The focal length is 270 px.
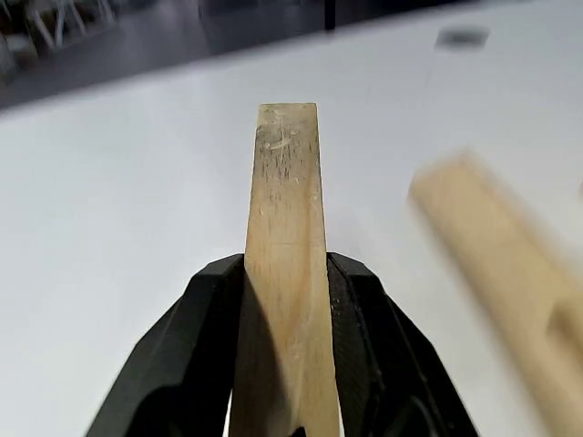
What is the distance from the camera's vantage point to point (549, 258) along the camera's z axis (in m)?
0.11

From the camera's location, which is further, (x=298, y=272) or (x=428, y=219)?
(x=428, y=219)

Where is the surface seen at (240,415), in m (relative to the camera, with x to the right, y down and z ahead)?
(-0.013, 0.046, 0.072)

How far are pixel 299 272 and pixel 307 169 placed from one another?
4.8cm

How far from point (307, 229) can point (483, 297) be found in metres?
0.10

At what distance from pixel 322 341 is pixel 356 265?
0.02 m

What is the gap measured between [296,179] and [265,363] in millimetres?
69

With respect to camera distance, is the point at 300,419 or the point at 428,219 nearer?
the point at 300,419

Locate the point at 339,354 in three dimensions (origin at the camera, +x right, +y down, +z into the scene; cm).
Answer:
(1.3, 3.1, 7.4)

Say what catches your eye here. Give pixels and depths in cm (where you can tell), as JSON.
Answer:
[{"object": "crossbar", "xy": [284, 182], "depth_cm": 11.2}, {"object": "white table", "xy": [119, 201]}, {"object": "leg", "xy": [501, 247]}]

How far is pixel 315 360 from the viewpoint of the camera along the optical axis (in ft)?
0.25

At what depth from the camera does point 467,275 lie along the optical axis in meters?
0.14

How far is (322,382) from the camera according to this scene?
7.5 centimetres

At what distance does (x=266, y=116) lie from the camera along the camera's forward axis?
130mm

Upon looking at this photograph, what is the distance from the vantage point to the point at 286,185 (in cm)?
11.1

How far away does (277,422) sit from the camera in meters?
0.07

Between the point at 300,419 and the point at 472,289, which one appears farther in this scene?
the point at 472,289

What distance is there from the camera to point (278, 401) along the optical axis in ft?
0.24
